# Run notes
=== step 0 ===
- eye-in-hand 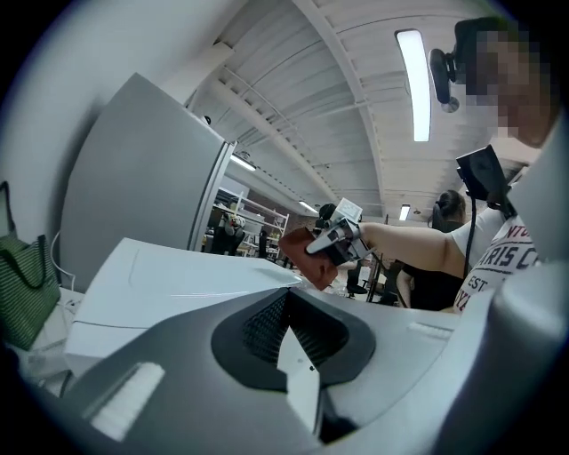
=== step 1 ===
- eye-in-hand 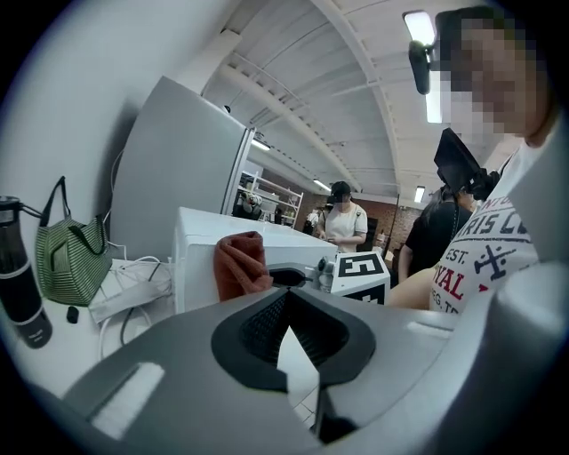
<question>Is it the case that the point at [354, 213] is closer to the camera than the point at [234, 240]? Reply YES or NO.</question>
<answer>NO.</answer>
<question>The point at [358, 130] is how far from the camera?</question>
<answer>Its depth is about 2.0 m.</answer>
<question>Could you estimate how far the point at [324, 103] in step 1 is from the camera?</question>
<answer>I'd say 1.6 m.</answer>
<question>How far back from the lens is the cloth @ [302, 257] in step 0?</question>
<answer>It's 0.3 m away.</answer>
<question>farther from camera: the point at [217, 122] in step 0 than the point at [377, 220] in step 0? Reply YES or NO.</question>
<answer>NO.</answer>
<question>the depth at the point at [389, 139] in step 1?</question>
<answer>Roughly 1.6 m.</answer>
